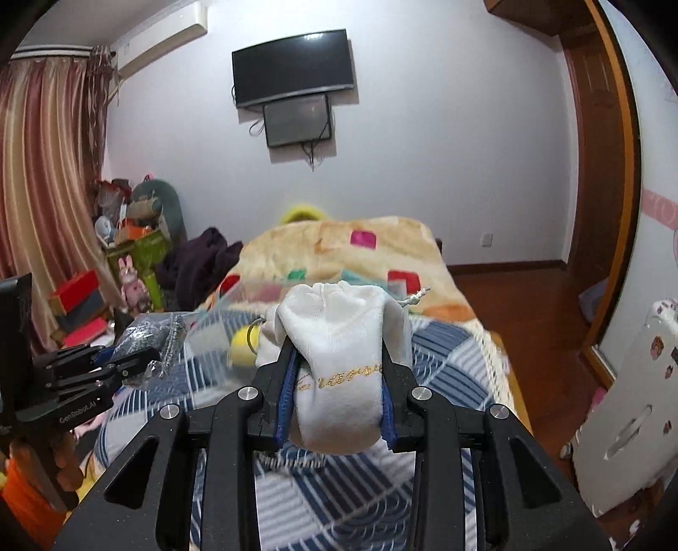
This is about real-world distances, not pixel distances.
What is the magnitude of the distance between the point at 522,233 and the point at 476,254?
441 mm

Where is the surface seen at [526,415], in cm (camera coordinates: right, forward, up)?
(22.8, 21.4, -15.6)

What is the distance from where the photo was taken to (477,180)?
1.434 meters

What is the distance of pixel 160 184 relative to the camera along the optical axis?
1495mm

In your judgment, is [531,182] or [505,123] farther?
[531,182]

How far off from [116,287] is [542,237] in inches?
126.22

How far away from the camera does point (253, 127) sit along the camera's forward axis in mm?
1397

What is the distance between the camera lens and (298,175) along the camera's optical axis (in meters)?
1.531

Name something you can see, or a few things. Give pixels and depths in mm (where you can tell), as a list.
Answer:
- white cabinet (627, 403)
- yellow ball (242, 344)
- white drawstring pouch (339, 339): 99 mm

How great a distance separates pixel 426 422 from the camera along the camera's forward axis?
0.205ft

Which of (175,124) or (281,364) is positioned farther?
(175,124)

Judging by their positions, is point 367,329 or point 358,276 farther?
point 358,276

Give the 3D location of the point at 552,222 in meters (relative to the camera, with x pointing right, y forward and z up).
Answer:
(1.741, 1.473, 0.466)

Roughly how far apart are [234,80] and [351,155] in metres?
0.914

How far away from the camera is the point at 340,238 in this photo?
0.855 metres

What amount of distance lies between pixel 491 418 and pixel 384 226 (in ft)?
2.911

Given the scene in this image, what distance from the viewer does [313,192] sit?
1.576m

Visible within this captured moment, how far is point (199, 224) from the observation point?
171.0 centimetres
